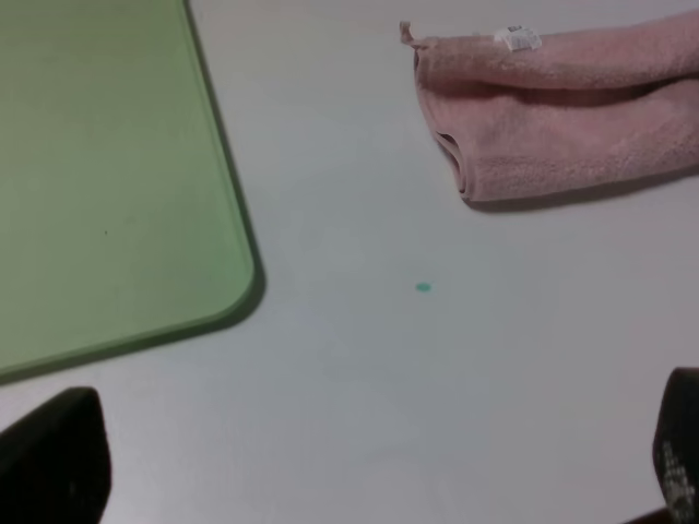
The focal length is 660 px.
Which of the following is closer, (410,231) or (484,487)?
(484,487)

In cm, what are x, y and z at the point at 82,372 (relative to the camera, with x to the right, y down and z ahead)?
(-15.4, 6.6, 38.9)

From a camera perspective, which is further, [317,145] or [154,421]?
[317,145]

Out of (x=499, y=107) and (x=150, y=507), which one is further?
(x=499, y=107)

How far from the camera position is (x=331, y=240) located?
44.1 cm

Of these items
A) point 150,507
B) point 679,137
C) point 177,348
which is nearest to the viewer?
point 150,507

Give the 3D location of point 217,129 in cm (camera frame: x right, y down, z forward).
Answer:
(-9.7, -9.6, 49.4)

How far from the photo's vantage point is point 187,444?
1.202 ft

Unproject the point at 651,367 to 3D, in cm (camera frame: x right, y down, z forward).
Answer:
(17.9, 6.4, 39.5)

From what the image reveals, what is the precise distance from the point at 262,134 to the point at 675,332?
30.7 centimetres

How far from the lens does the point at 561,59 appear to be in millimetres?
485

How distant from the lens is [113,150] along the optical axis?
0.48 meters

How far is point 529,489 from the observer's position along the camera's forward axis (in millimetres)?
356

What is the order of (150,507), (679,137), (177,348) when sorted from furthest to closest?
(679,137) → (177,348) → (150,507)

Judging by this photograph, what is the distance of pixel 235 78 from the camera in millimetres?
524

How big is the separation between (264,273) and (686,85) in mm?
325

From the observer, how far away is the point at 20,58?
527mm

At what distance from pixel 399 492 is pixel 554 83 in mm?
307

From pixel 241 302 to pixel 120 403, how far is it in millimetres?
90

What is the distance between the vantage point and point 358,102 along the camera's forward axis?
20.15 inches

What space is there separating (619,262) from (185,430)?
290mm

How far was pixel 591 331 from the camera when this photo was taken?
1.336 ft

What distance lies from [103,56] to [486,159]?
313 mm
